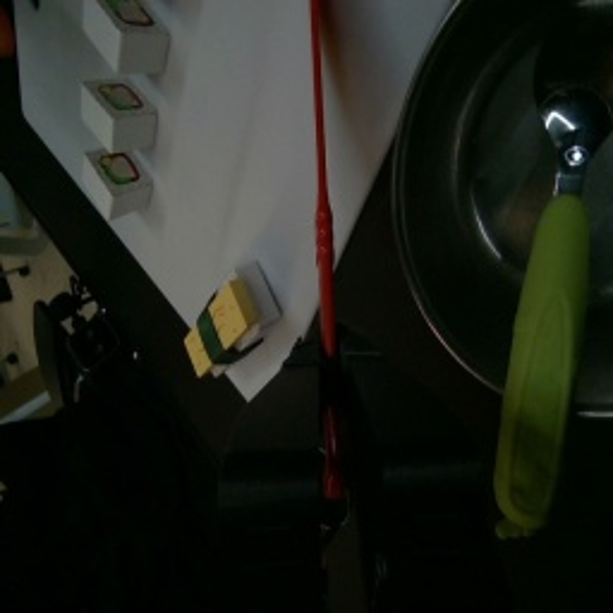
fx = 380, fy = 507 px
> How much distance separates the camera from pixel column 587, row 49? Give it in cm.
12.6
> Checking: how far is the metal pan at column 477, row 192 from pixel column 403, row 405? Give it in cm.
10.5
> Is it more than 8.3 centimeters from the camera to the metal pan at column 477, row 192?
yes
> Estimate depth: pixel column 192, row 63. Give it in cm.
24.4
